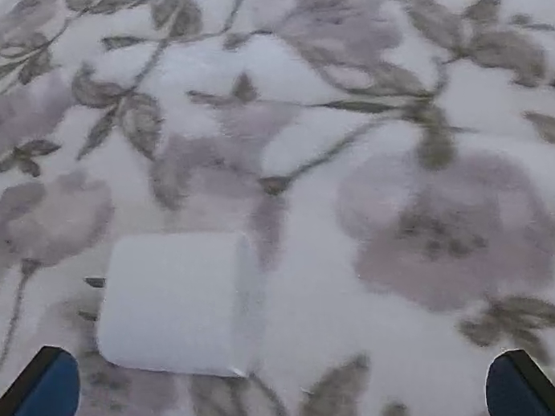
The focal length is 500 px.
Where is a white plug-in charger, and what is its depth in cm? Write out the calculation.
Location: (182, 298)
Endpoints: (178, 372), (184, 233)
Apparent span = √((184 − 178)² + (372 − 233)²) = 139 px
True span ≈ 4.1 cm
Depth = focal length × true span ÷ apparent span = 500 × 4.1 ÷ 139 = 14.7 cm
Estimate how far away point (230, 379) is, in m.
0.148
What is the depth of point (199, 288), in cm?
13.6
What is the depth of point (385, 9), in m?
0.212
